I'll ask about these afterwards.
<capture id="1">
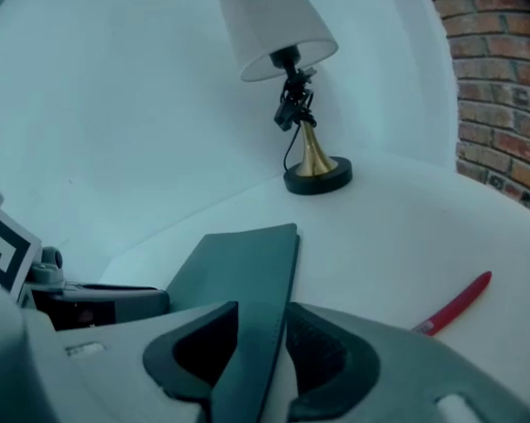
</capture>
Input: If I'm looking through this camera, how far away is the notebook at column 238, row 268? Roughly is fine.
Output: approximately 15 cm
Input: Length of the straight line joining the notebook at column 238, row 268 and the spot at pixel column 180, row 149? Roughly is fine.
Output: approximately 30 cm
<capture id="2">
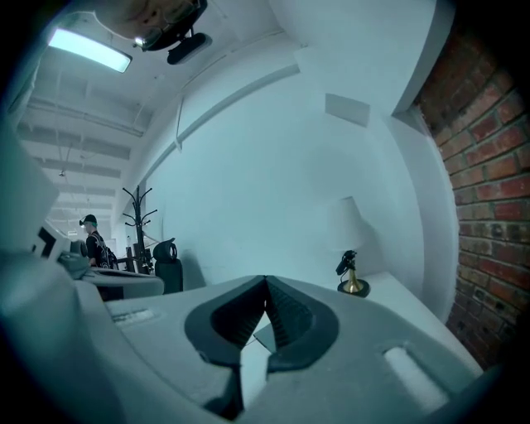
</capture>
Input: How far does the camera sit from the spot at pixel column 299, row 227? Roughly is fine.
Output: approximately 62 cm
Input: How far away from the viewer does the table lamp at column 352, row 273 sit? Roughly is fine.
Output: approximately 41 cm
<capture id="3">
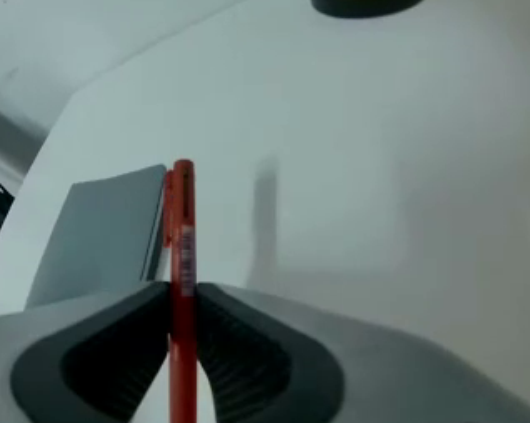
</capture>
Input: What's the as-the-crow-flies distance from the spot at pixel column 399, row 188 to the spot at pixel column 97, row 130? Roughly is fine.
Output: approximately 36 cm
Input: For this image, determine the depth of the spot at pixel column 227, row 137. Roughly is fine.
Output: approximately 20 cm
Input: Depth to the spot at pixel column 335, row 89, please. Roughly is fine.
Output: approximately 19 cm
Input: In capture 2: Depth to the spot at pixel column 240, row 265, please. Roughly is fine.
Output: approximately 75 cm
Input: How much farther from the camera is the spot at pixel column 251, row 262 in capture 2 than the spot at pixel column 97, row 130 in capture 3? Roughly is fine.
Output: 42 cm
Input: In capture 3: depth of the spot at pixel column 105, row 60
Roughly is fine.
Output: approximately 38 cm
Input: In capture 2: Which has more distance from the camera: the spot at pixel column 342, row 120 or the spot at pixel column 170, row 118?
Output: the spot at pixel column 170, row 118
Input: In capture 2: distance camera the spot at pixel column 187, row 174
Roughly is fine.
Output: approximately 104 cm
